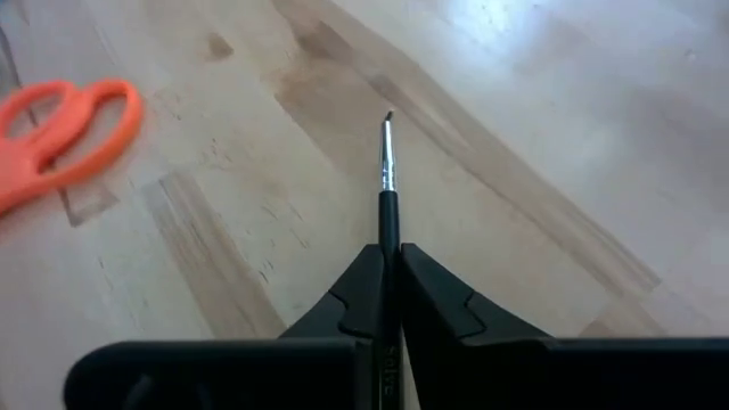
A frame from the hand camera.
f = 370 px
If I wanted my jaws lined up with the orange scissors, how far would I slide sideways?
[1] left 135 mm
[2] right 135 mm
1
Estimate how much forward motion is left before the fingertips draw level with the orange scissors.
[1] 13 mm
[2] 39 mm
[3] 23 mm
2
